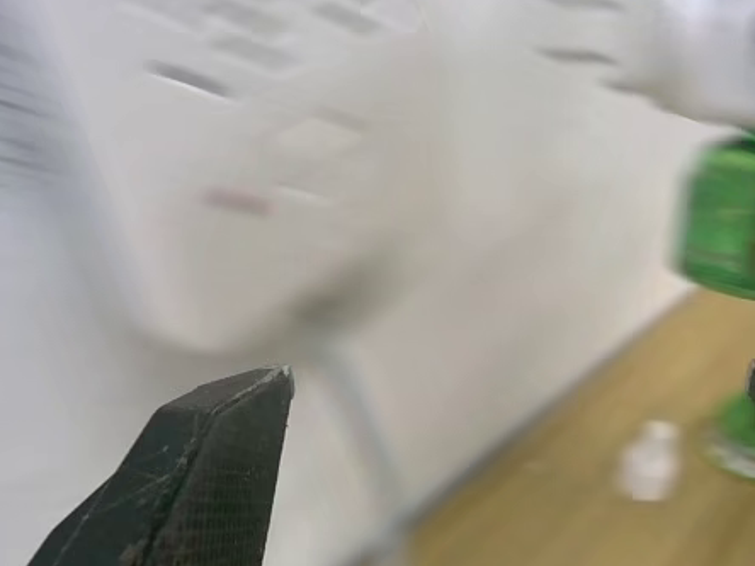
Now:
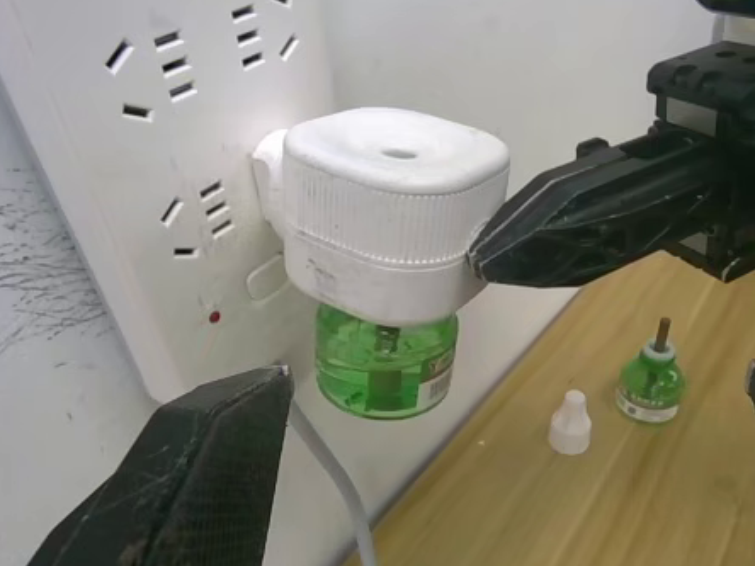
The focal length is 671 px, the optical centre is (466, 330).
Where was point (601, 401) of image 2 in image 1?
[686, 442]
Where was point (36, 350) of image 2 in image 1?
out of view
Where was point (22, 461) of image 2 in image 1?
out of view
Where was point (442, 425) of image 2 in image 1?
[494, 435]
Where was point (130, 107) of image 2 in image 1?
out of view
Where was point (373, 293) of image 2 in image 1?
moved
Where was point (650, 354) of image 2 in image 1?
out of view
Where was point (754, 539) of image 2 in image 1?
out of view
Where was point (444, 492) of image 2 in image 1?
[484, 516]
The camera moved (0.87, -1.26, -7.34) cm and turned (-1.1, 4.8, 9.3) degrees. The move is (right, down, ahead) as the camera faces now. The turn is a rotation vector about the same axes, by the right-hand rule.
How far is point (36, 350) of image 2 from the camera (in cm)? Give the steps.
Same point in image 1: out of view, so can't triangulate
Depth by eye: about 18.4 cm
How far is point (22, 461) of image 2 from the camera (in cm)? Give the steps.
Same point in image 1: out of view, so can't triangulate
Depth by eye: about 19.0 cm
